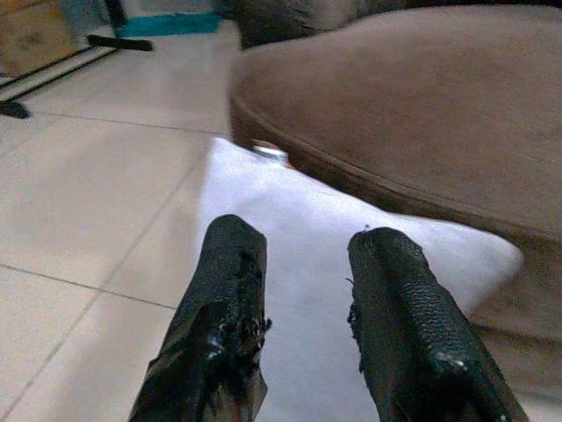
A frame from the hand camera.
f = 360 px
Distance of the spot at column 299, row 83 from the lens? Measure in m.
0.35 m
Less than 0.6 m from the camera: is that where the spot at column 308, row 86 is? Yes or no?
yes
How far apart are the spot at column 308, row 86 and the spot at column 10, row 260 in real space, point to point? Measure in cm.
69 cm
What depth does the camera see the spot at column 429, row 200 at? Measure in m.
0.27 m
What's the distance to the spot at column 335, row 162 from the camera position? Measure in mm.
303 mm
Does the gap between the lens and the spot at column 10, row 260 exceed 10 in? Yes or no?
yes
